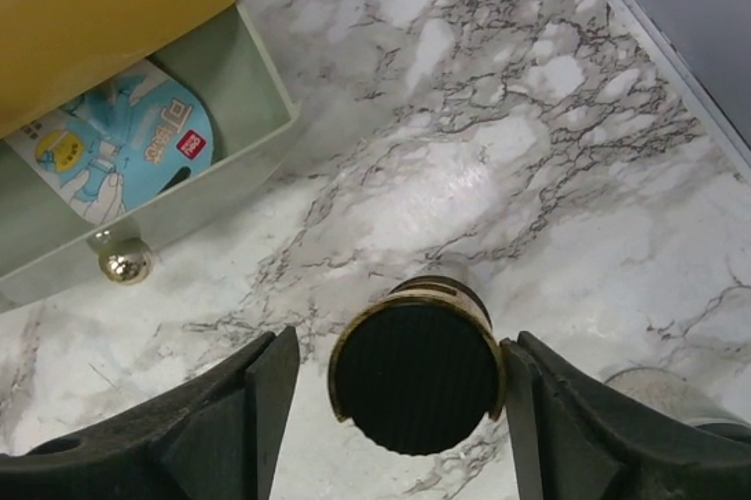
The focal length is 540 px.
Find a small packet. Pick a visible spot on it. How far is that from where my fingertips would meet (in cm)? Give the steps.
Where the fingertips would meet: pixel (399, 345), depth ~ 14.9 cm
Small packet: pixel (134, 136), depth ~ 26.4 cm
Ahead = object depth - fingertip depth = 26.4 - 14.9 = 11.5 cm
Right of the fingertips ~ -13.6 cm
Down from the fingertips ~ -8.8 cm
Distance = sqrt(ahead**2 + right**2 + down**2) = sqrt(11.5**2 + (-13.6)**2 + (-8.8)**2) = 19.9 cm
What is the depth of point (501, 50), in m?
0.290
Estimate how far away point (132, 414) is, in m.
0.091
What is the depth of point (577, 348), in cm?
29.9
